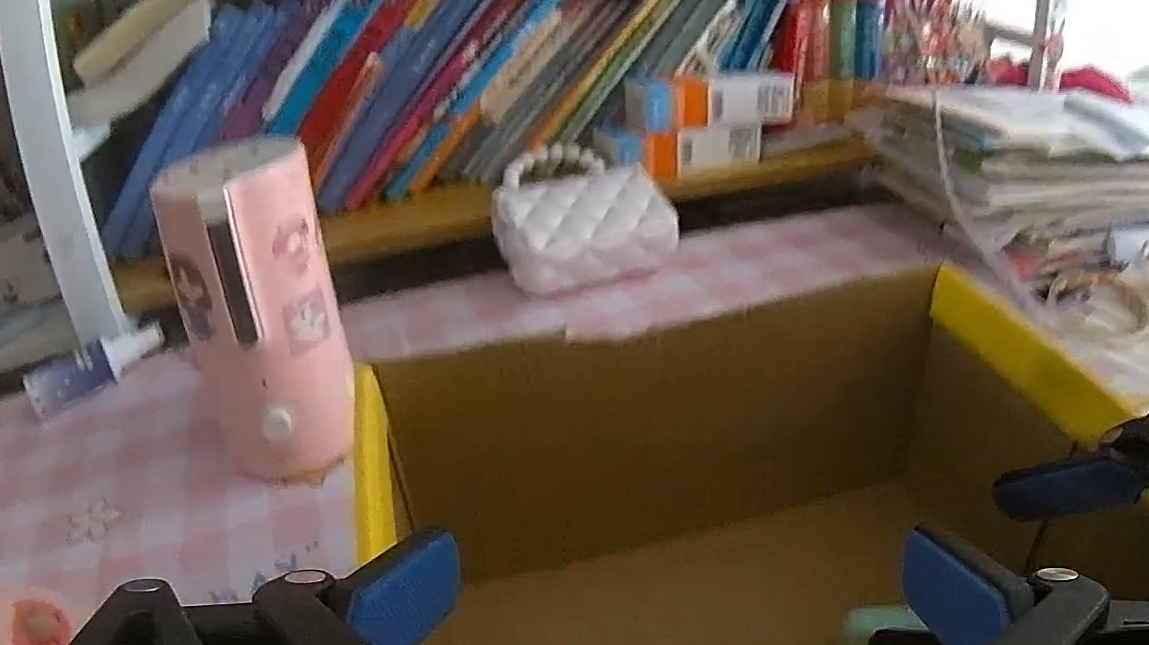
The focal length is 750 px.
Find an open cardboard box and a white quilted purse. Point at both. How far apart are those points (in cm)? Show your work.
Open cardboard box: at (660, 393), depth ≈ 28.1 cm
White quilted purse: at (581, 230), depth ≈ 51.6 cm
Gap across the image ≈ 12.0 cm
Depth gap = 51.6 - 28.1 = 23.5 cm
Total distance = sqrt(gap across the image^2 + depth gap^2) = sqrt(12.0^2 + 23.5^2) = 26.4 cm
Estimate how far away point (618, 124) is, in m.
0.63
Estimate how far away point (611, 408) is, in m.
0.28
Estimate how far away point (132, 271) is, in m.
0.48
